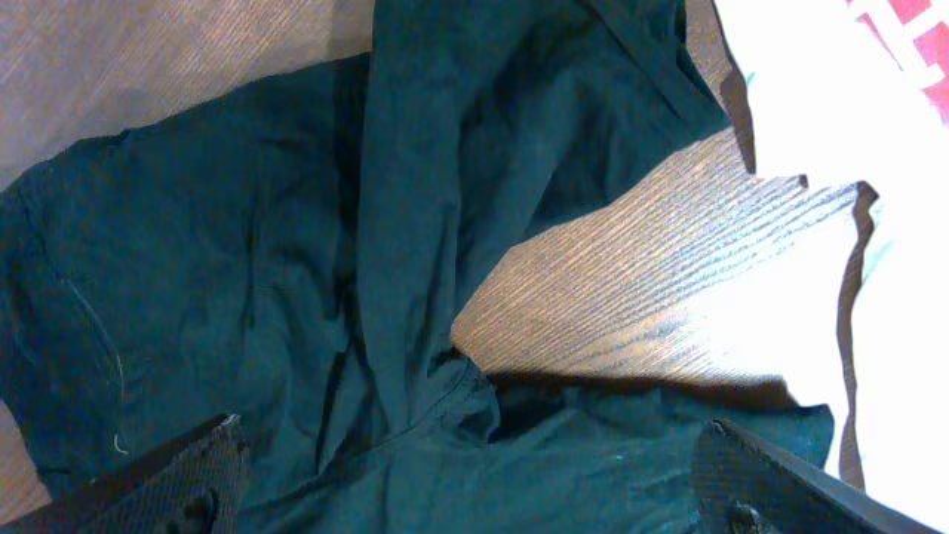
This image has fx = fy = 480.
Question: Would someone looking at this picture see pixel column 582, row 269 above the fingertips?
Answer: Yes.

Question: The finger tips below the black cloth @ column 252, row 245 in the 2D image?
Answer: Yes.

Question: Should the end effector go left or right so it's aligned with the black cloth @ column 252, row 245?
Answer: It's left for the black cloth.

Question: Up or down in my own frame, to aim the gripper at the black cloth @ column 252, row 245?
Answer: Move the gripper down.

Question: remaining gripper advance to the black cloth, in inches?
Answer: Approx. 8.2 in.

